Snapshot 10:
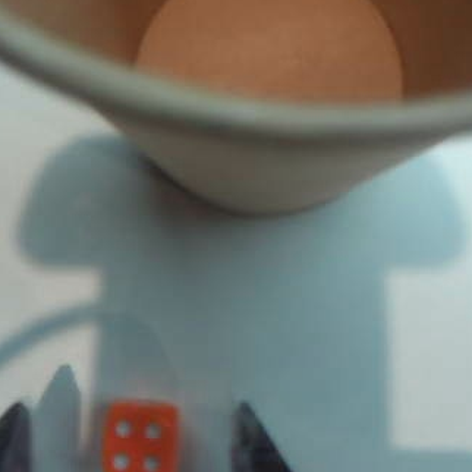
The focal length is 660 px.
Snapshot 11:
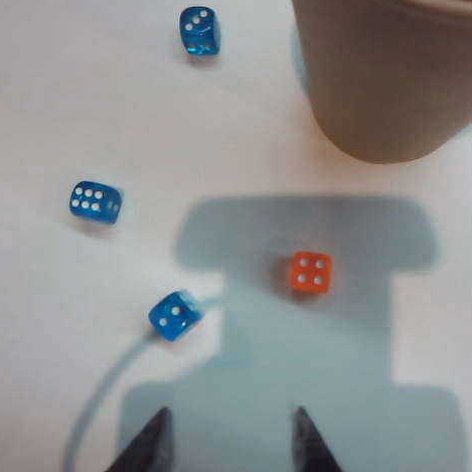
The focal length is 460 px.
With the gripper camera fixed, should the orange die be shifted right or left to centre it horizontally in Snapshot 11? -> left
